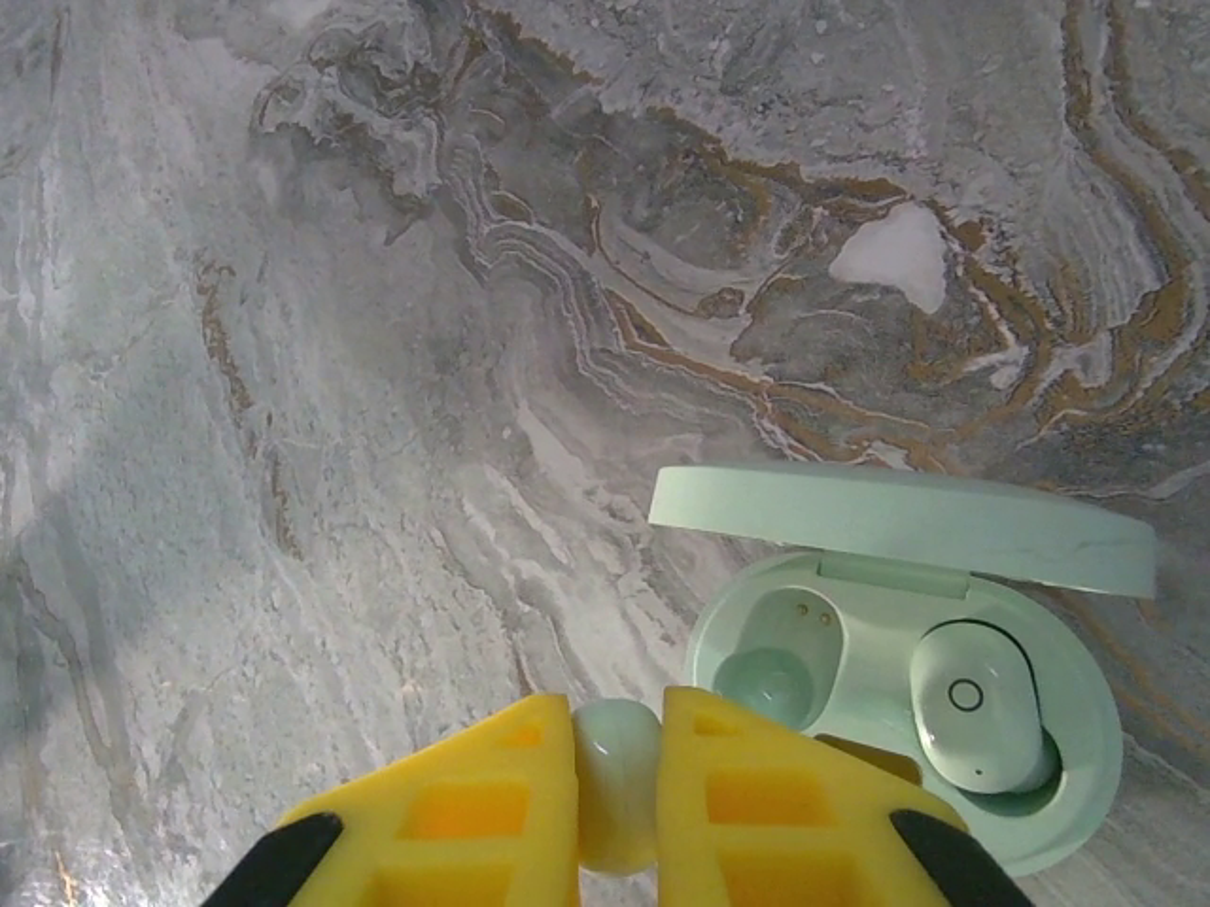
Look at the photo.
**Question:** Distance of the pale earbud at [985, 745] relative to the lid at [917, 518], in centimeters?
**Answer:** 4.0 cm

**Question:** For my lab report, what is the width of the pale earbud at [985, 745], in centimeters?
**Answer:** 1.5 cm

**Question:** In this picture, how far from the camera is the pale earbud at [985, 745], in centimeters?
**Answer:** 9.4 cm

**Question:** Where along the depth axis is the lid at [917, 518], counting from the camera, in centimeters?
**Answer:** 7.4 cm

